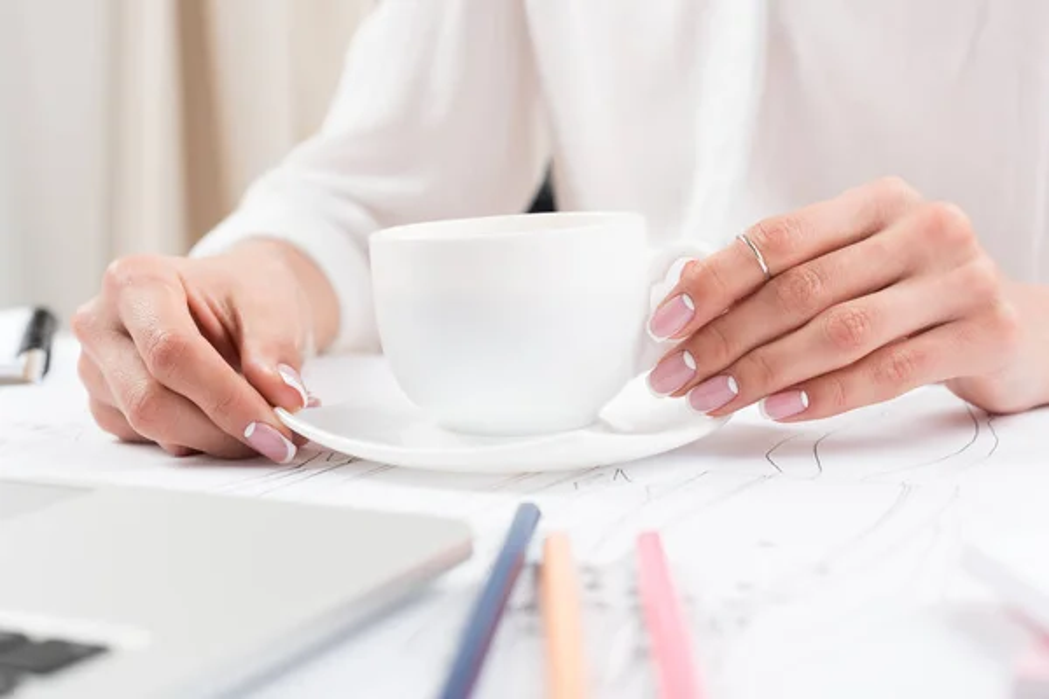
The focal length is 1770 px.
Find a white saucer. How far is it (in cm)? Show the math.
Pixel: (448, 449)
Opposite edges: (280, 418), (717, 429)
Apparent span = sqrt((717 - 280)^2 + (429 - 418)^2) = 437 px
Real span: about 14.4 cm
Distance = focal length * real span / apparent span = 1770 * 14.4 / 437 = 58.3 cm
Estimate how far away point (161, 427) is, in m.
0.609
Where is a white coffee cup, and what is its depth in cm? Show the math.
Pixel: (518, 317)
Opposite edges: (378, 327), (700, 254)
Apparent span = sqrt((700 - 378)^2 + (327 - 254)^2) = 330 px
Real span: about 10.7 cm
Distance = focal length * real span / apparent span = 1770 * 10.7 / 330 = 57.4 cm
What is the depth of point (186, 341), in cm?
60.8
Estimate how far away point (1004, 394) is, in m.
0.636
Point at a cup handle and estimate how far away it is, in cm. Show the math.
Pixel: (659, 290)
Opposite edges: (639, 373), (679, 243)
Apparent span = sqrt((679 - 639)^2 + (373 - 243)^2) = 136 px
Real span: about 4.7 cm
Distance = focal length * real span / apparent span = 1770 * 4.7 / 136 = 61.2 cm
